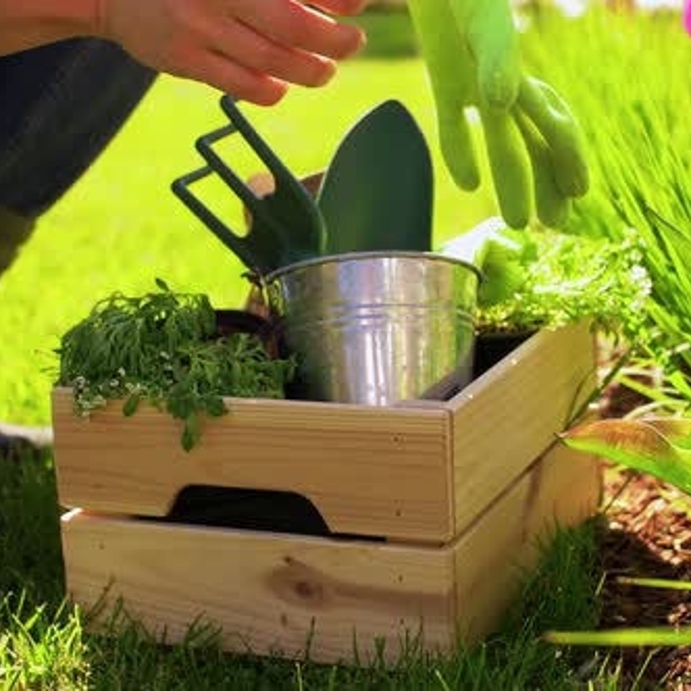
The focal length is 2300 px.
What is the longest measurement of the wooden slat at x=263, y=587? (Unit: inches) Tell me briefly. The maximum extent of the wooden slat at x=263, y=587 is roughly 9.1 in.
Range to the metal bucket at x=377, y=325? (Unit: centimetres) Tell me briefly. Looking through the camera, the metal bucket at x=377, y=325 is about 136.9 cm away.
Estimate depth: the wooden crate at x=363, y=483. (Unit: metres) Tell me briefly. The distance from the camera to the wooden crate at x=363, y=483 is 1.324 m.
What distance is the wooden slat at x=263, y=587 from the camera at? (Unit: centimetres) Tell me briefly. The depth of the wooden slat at x=263, y=587 is 136.9 cm.
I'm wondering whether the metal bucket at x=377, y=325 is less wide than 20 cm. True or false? true
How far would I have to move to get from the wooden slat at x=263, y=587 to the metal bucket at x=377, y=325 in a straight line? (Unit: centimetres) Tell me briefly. The distance from the wooden slat at x=263, y=587 to the metal bucket at x=377, y=325 is 17.1 cm.
